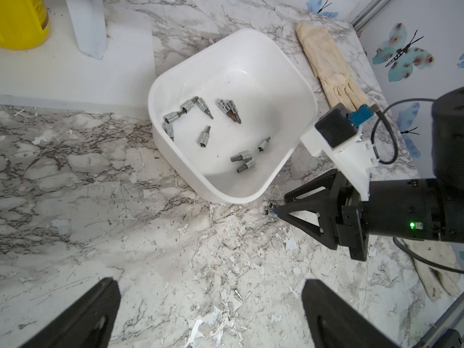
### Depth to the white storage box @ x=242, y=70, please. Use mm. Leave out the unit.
338

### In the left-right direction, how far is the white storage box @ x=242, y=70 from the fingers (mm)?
right: 58

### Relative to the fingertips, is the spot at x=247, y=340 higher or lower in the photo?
lower

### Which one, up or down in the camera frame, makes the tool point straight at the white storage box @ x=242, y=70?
up

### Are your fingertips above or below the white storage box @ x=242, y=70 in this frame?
below

